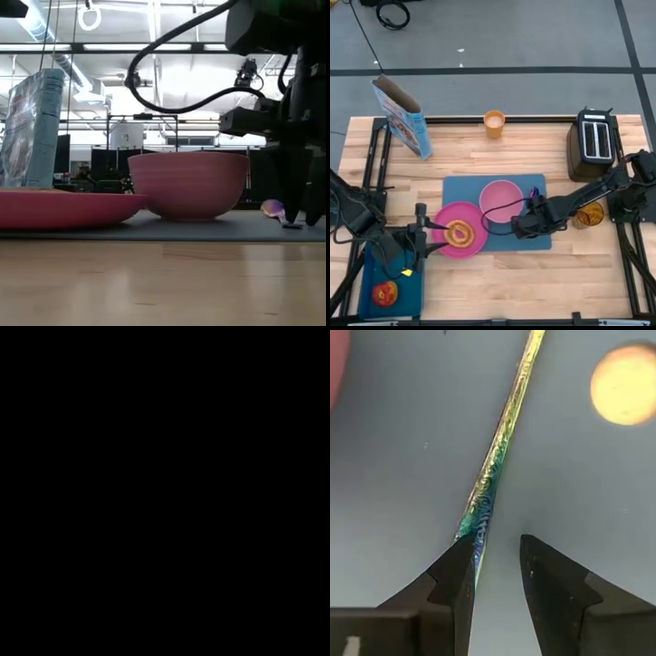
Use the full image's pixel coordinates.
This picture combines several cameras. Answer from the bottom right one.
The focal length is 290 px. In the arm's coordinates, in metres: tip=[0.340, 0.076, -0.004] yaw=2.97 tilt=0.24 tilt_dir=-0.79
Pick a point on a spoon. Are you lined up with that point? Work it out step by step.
Spoon: at (498, 457)
Where the gripper would land: (502, 541)
Gap right in the picture ≈ -0.003 m
Gap up in the picture ≈ 0.032 m
Picture right, in the arm's axes = (cos(yaw), sin(yaw)) = (cos(2.97), sin(2.97)) = (-0.985, 0.171)
Picture up, in the arm's axes = (-sin(yaw), cos(yaw)) = (-0.171, -0.985)
Move = gap right × picture right + gap up × picture up = -0.003 × (-0.985, 0.171) + 0.032 × (-0.171, -0.985) = (-0.003, -0.032) m
Target = tip + move = (0.340, 0.076) + (-0.003, -0.032) = (0.337, 0.044) m
Distance to move = √((-0.003)² + (-0.032)²) = 0.032 m
Lined up (within 0.02 m)? 0.032 ≥ 0.02, so no
